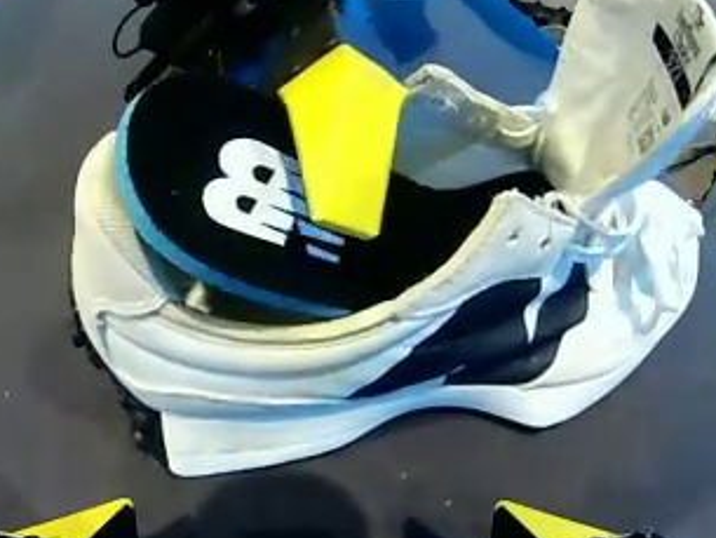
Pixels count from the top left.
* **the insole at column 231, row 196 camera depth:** 10.3 cm
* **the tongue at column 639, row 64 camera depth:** 12.6 cm
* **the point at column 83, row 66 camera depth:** 33.6 cm
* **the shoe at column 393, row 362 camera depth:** 14.3 cm
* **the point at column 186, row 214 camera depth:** 9.5 cm
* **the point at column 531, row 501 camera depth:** 18.9 cm
